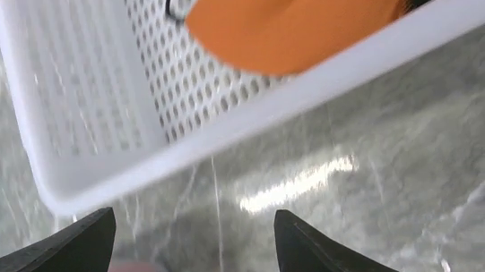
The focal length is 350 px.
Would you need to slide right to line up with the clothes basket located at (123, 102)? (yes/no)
no
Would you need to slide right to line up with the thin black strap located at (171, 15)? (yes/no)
no
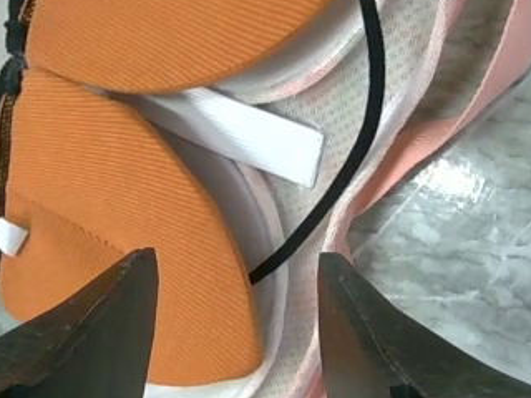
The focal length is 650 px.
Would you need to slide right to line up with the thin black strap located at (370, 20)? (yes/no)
yes
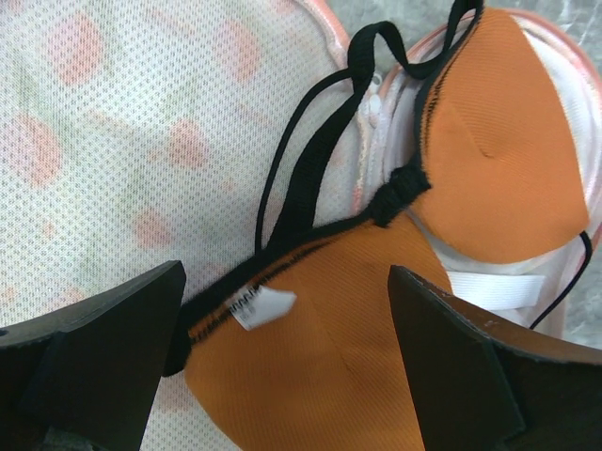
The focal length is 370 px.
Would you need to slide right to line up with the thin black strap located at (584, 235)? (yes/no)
yes
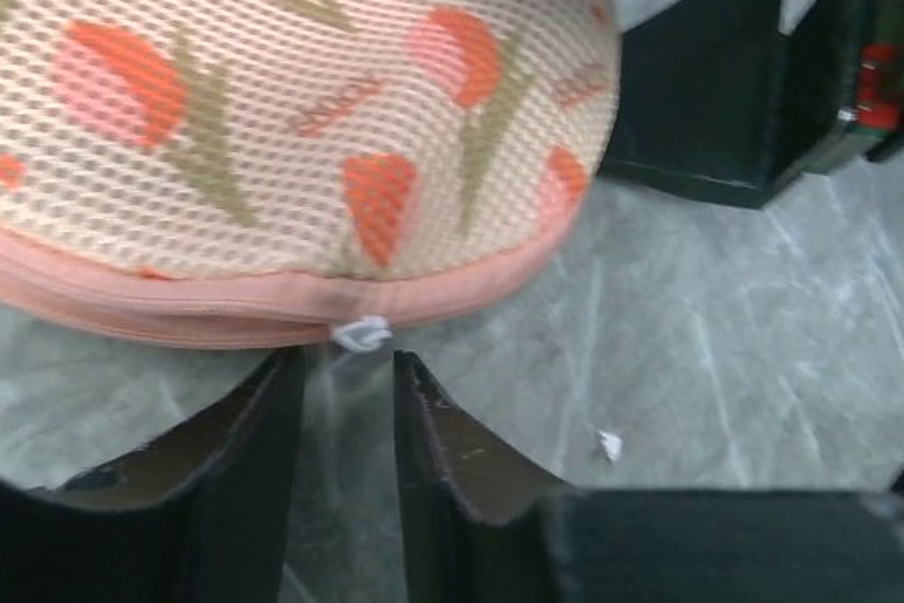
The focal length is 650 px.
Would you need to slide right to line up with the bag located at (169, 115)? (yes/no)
no
